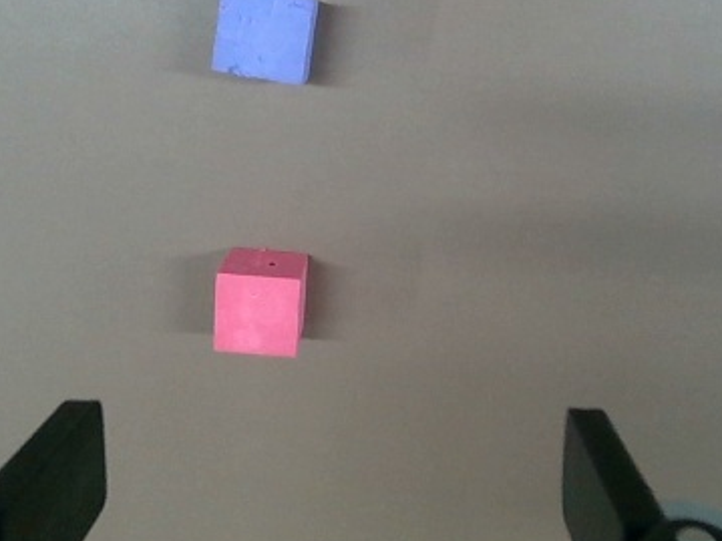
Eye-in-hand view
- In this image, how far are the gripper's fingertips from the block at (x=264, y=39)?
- 0.387 m.
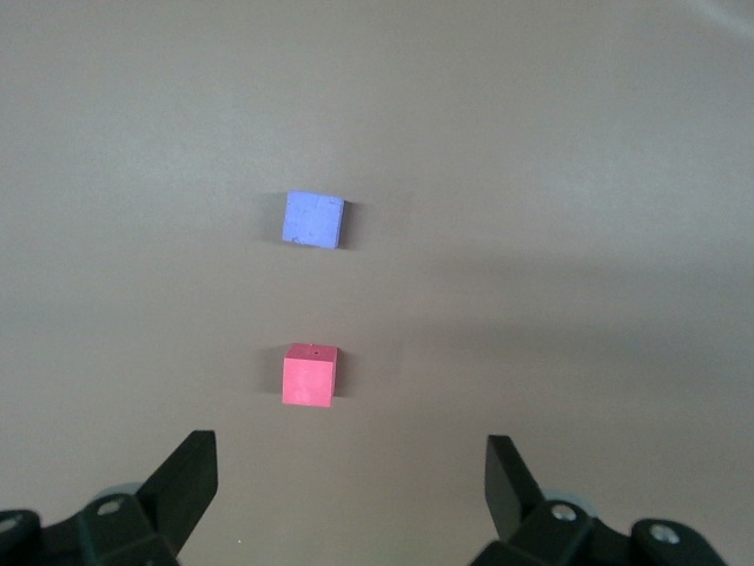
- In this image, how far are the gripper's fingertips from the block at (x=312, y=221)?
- 0.391 m.
